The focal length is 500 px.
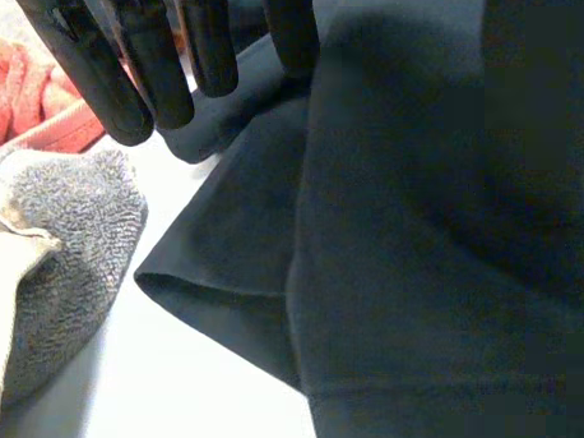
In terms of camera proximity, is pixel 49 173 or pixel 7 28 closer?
pixel 49 173

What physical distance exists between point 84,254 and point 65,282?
17 mm

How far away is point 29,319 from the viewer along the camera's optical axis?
0.663 feet

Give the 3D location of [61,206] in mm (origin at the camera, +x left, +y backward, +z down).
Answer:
(111, -239, -6)

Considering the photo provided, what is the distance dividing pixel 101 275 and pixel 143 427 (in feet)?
0.254

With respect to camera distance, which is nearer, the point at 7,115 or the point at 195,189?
the point at 195,189

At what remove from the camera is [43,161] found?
27.8 cm

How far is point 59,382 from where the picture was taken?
20.7cm

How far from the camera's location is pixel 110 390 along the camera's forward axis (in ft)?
0.633

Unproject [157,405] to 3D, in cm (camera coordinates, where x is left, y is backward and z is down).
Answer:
(4.8, -17.8, 6.6)

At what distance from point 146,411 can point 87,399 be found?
1.26 inches

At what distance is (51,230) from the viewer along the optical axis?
227mm

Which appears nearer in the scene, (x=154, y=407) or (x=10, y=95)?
(x=154, y=407)

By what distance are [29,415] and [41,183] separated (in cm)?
11.4

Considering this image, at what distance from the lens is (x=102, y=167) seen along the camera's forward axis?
0.274m

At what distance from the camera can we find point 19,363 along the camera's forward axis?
20.2 cm

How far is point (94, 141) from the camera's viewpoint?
1.202ft

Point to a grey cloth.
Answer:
(65, 254)
